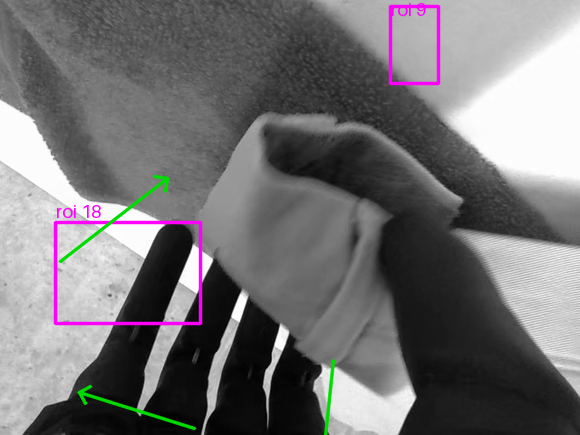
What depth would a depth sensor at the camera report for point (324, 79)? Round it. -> 15 centimeters
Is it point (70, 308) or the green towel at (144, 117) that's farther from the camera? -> Point (70, 308)
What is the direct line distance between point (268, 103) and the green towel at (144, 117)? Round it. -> 11 centimeters
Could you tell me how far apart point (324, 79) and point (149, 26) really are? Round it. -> 8 centimeters
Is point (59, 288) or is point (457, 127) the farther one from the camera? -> Point (59, 288)
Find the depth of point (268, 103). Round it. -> 17 centimeters
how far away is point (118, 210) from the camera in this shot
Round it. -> 45 centimeters
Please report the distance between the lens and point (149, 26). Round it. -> 15 centimeters
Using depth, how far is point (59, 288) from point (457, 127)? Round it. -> 59 centimeters
